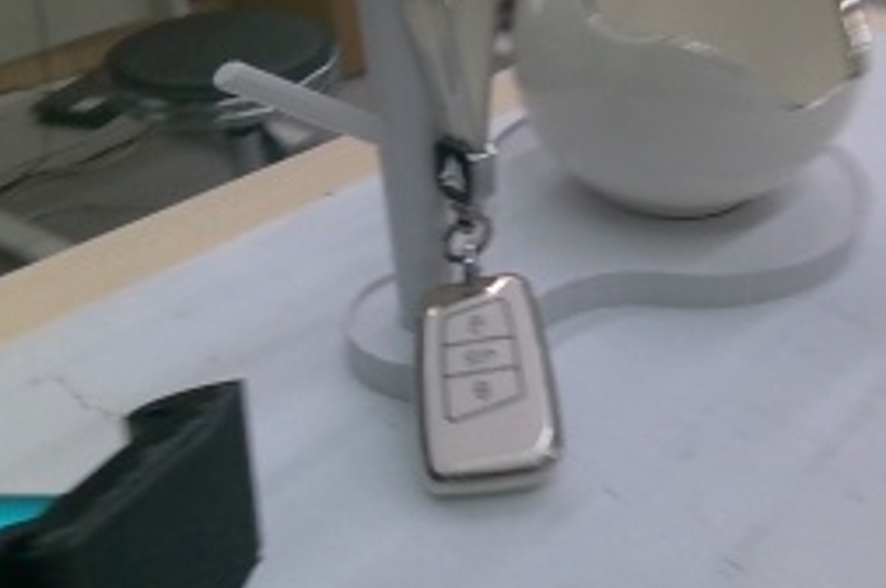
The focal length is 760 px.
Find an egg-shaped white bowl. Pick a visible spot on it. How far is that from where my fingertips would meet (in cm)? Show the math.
Where the fingertips would meet: pixel (573, 432), depth ≈ 11.4 cm
Egg-shaped white bowl: pixel (691, 57), depth ≈ 24.2 cm
Forward = object depth - fingertip depth = 24.2 - 11.4 = 12.8 cm
Right of the fingertips ≈ 4.9 cm
Down from the fingertips ≈ -11.1 cm
Straight-line distance = √(forward² + right² + down²) = √(12.8² + 4.9² + (-11.1)²) = 17.6 cm
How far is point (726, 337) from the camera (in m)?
0.28
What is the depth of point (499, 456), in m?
0.22
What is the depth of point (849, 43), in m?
0.30
